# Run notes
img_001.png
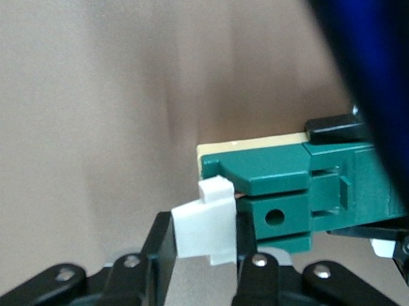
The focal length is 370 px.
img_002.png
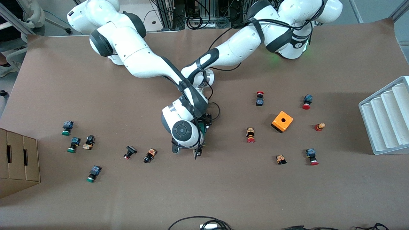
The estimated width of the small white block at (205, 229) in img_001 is 1.0 inches.
